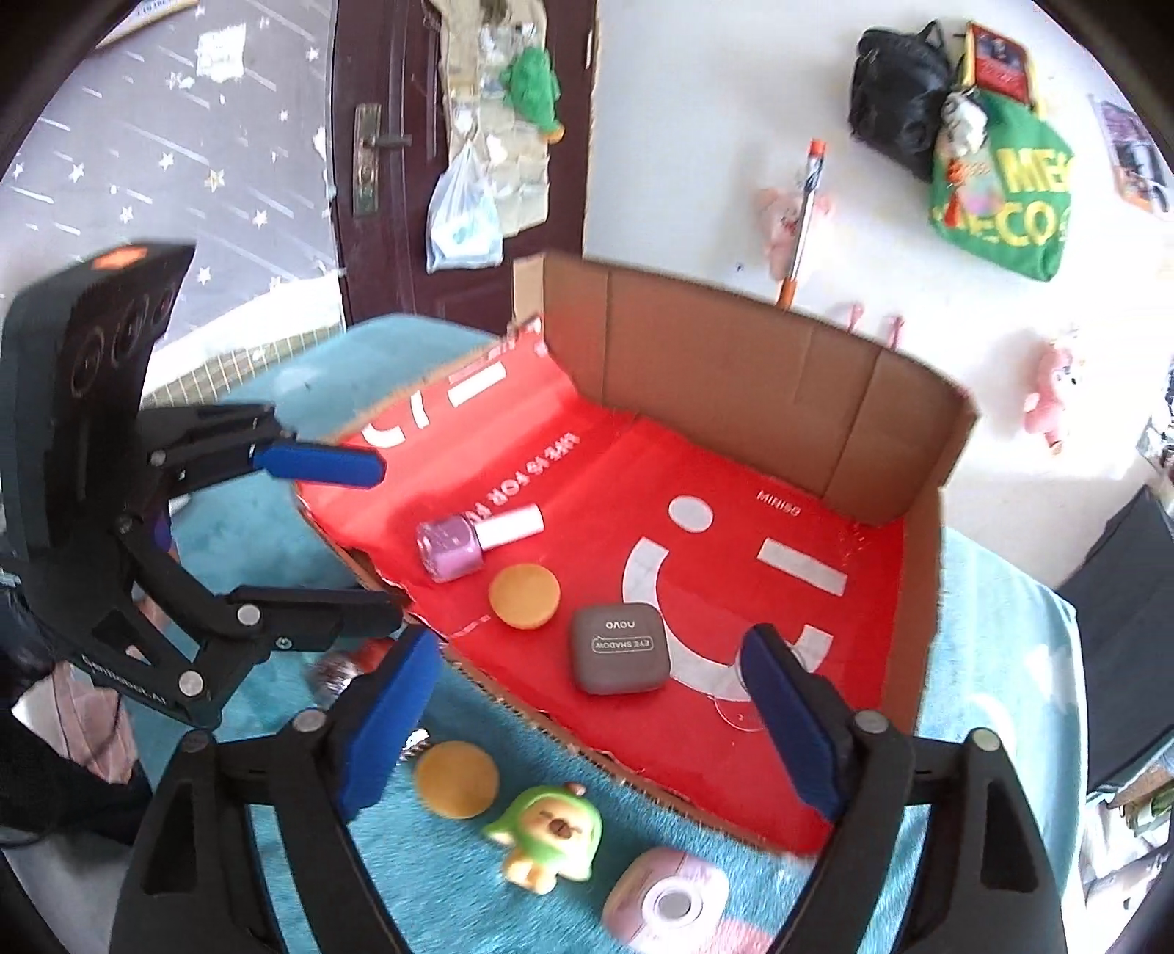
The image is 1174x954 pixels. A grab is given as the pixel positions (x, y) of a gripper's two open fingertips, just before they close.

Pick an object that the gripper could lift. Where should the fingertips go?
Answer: [[548, 660], [682, 649]]

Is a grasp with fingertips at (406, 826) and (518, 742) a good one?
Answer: Yes

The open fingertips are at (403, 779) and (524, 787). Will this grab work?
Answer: Yes

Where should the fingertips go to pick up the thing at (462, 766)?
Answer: [[420, 827], [502, 740]]

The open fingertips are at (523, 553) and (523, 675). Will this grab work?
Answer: Yes

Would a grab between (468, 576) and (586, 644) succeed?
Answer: No

